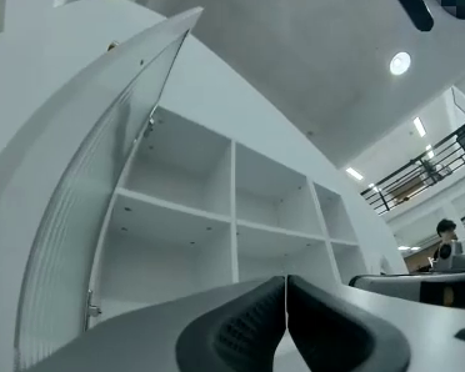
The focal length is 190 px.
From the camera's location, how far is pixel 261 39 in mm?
3795

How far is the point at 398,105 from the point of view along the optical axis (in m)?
3.853

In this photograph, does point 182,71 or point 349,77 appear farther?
point 349,77

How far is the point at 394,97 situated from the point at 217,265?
6.279 m

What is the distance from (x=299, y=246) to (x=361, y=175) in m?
7.035

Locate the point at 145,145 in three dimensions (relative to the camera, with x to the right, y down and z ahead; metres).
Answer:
(-0.322, -0.145, 0.690)

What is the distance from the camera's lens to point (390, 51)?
3038 mm

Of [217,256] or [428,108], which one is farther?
[428,108]

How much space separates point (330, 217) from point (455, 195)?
169.16 inches

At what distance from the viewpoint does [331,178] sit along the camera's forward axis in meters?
1.719

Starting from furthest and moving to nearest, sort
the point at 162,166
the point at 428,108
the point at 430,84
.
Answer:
the point at 428,108 > the point at 430,84 > the point at 162,166

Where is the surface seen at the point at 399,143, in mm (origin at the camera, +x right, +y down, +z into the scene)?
(5570, -1480, 4680)

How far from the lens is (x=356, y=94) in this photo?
14.015 ft

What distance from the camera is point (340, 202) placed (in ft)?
3.081

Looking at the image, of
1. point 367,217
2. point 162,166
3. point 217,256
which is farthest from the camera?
point 367,217

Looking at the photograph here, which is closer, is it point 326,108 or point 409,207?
point 409,207

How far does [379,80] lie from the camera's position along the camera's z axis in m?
3.712

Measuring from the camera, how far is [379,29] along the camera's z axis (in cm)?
276.0

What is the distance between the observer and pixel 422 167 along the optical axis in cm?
322.5

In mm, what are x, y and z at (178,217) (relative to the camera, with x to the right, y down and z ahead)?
(-133, 76, 465)

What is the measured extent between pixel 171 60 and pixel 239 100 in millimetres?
1240

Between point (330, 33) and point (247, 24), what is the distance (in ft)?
6.481

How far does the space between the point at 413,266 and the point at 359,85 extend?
7.629 meters
